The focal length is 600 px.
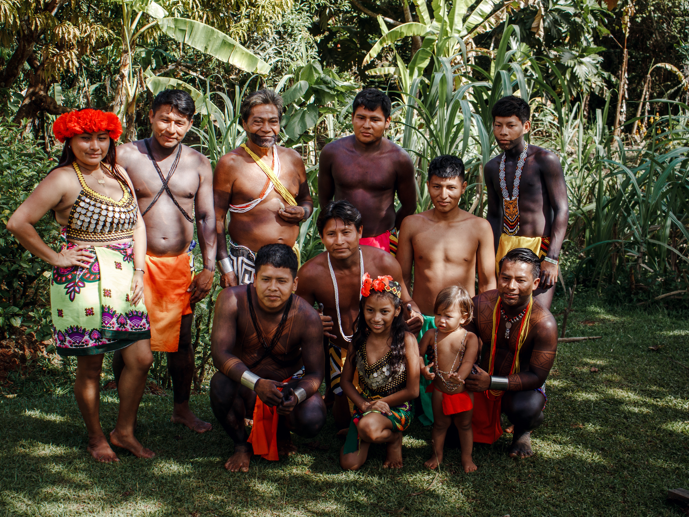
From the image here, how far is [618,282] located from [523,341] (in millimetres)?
3583

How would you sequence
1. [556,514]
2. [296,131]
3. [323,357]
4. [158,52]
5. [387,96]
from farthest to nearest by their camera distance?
[158,52], [296,131], [387,96], [323,357], [556,514]

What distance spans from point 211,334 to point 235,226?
69cm

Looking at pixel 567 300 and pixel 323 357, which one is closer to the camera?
pixel 323 357

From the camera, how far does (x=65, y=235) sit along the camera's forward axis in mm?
2885

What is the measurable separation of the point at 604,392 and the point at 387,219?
187 centimetres

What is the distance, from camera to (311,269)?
11.2 feet

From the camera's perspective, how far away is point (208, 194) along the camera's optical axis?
349cm

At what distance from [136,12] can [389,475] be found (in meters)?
9.08

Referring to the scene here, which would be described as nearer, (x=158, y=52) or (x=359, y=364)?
(x=359, y=364)

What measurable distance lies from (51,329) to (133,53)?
7132 millimetres

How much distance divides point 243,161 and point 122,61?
597cm

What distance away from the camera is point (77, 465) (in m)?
2.94

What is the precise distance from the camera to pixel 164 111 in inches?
129

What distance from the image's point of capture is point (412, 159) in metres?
4.26

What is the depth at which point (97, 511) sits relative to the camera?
257 cm

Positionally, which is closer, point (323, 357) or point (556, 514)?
point (556, 514)

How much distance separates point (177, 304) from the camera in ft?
11.2

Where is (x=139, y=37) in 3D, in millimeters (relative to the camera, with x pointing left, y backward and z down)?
(3961, -11452, -4266)

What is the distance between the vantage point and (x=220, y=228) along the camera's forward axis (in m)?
3.57

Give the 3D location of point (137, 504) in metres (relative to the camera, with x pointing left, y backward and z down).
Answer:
(0.92, -2.64, 1.09)

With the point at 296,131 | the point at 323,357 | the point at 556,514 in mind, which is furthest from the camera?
the point at 296,131

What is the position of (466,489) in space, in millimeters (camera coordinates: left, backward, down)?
(-579, -2826, 1093)
